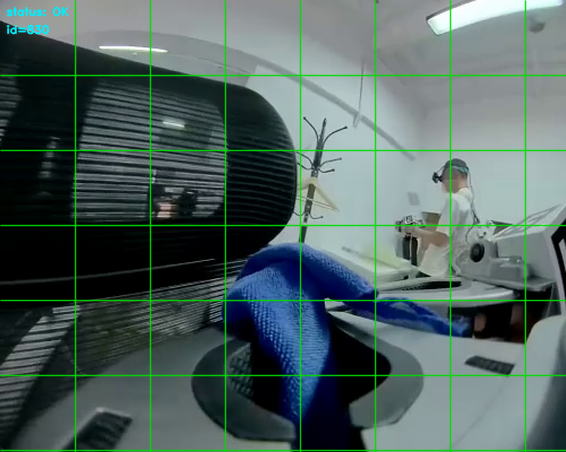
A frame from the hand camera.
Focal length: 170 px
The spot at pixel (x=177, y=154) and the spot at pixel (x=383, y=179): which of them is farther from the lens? The spot at pixel (x=383, y=179).
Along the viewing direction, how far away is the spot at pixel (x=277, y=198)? 122 mm.
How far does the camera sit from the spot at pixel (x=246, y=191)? 114 mm.
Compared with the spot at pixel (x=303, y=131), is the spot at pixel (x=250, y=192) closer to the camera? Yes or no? Yes.
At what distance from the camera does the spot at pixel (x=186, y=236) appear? 105 mm.
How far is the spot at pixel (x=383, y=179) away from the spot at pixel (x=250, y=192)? 2067 mm.
